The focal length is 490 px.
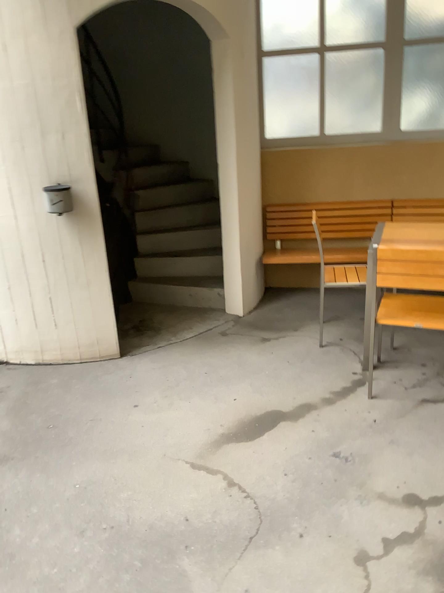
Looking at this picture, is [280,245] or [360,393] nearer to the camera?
[360,393]

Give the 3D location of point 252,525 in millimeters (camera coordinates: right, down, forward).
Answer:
(115, 872, 1819)

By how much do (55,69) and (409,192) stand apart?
287cm

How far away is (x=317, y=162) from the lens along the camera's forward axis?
166 inches

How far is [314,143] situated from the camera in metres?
4.21

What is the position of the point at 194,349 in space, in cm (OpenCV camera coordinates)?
(-18, 41, 334)

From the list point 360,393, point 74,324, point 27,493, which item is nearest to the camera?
point 27,493

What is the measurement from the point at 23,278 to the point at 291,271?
7.79ft

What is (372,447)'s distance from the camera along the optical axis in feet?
7.27

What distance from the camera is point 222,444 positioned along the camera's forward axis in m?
2.31

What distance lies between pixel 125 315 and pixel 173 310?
40cm

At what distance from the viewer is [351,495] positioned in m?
1.93

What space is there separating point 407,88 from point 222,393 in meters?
2.98

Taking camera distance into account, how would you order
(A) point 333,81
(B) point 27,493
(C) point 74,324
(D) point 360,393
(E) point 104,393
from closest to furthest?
(B) point 27,493
(D) point 360,393
(E) point 104,393
(C) point 74,324
(A) point 333,81

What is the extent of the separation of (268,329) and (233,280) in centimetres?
51

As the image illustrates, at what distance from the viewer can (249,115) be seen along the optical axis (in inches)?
158

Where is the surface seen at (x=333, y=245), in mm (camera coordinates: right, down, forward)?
(966, -382, 4234)

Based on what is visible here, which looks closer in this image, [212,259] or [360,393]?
[360,393]

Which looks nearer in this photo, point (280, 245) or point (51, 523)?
point (51, 523)

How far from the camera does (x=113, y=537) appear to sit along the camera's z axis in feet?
5.92

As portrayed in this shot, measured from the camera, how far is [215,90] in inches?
136

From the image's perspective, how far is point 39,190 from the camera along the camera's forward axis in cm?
289

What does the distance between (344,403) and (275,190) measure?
2.27 m
